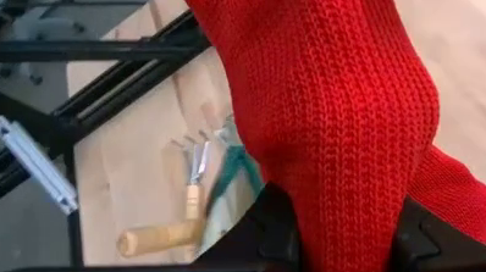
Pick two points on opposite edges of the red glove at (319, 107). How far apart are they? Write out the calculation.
Physical span: about 4.0 cm
Endpoints: (242, 138), (423, 67)
Span in the image = sqrt((423 - 242)^2 + (138 - 67)^2) = 194 px
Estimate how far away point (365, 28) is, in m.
0.070
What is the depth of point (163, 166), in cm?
49.5
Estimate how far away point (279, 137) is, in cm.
7.2
